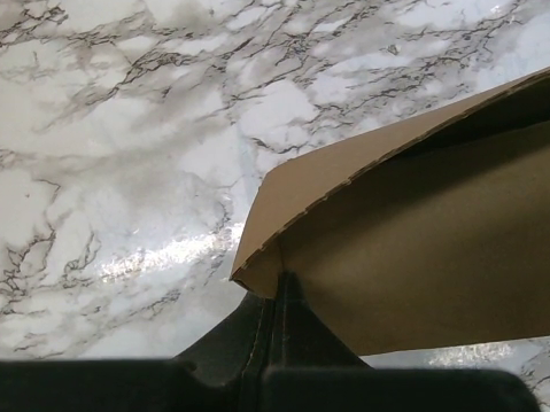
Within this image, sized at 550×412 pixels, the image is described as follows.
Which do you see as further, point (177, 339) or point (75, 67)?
point (75, 67)

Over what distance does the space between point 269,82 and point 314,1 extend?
54 mm

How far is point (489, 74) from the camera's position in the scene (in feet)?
0.81

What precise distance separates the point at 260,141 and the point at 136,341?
133 mm

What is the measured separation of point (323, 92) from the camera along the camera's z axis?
257 mm

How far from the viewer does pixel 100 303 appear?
10.18 inches

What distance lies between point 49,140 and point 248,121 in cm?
11.9

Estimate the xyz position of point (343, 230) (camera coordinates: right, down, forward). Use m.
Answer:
(0.022, 0.008, 0.145)

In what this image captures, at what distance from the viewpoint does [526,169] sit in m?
0.13

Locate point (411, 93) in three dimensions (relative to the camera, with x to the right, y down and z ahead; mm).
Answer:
(77, -63, 250)

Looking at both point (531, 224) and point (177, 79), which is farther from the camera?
point (177, 79)

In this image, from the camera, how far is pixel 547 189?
0.13 meters

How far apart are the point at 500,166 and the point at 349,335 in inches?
2.80

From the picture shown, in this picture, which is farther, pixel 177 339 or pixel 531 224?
pixel 177 339

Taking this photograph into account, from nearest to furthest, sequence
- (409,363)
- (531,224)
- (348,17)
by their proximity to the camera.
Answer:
(531,224) → (409,363) → (348,17)

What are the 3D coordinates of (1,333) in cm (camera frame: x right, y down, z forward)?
(-15.8, 7.4, 26.4)

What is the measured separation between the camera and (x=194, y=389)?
41mm

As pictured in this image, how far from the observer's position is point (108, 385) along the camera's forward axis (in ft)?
0.11

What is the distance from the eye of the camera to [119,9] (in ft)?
0.91

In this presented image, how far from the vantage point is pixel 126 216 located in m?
0.26

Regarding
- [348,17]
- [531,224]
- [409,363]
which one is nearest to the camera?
[531,224]

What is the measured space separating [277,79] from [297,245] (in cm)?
14.0

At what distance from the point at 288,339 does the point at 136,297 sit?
0.615 ft
